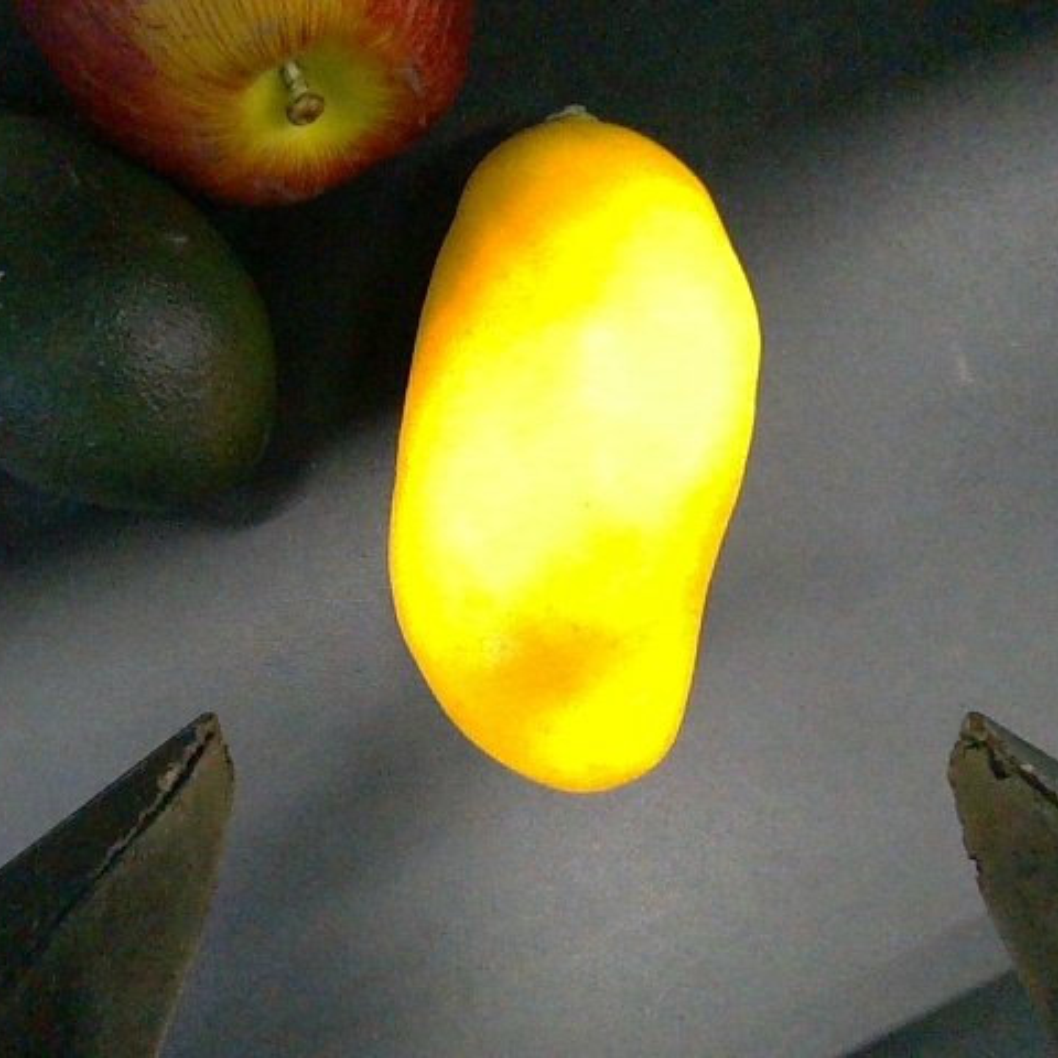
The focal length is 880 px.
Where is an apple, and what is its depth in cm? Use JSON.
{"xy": [247, 78], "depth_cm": 14.0}
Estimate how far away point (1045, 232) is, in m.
0.201
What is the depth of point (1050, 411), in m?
0.202
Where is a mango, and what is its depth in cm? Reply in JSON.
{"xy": [574, 439], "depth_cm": 13.5}
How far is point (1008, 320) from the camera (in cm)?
20.1
